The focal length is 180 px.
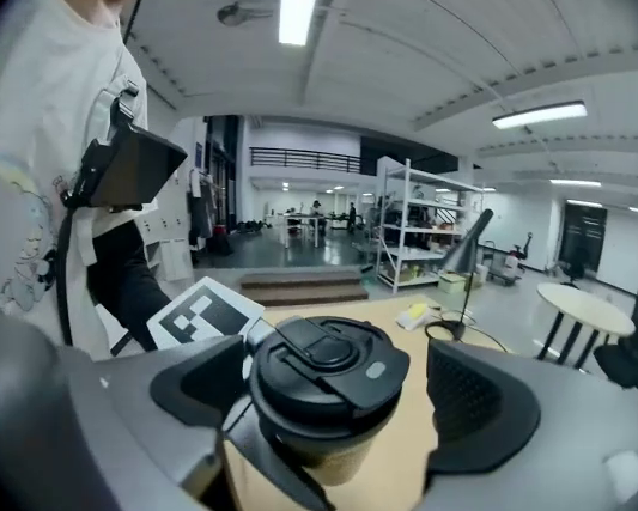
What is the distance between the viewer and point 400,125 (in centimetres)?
224.1

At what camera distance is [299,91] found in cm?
174.9

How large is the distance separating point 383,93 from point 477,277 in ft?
10.22

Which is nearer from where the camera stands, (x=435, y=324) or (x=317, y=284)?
(x=435, y=324)

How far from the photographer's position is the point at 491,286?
249.7 centimetres

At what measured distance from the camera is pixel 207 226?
8.263 ft

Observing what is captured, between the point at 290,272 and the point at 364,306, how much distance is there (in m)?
2.00

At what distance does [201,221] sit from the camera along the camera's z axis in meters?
2.47

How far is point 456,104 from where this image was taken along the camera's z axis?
1.42 metres

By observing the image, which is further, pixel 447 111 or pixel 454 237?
pixel 454 237

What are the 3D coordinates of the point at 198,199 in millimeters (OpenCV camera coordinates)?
(-1795, -821, 2357)

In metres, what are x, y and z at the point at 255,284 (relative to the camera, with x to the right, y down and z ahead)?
(-0.816, 0.367, 2.245)

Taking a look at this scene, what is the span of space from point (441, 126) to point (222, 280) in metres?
4.02

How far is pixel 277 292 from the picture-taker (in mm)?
2207

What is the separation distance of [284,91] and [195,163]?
1999 mm

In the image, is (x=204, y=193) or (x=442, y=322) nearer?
(x=442, y=322)

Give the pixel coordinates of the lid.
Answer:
(328, 363)

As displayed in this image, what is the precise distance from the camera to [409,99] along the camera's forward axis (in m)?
1.70
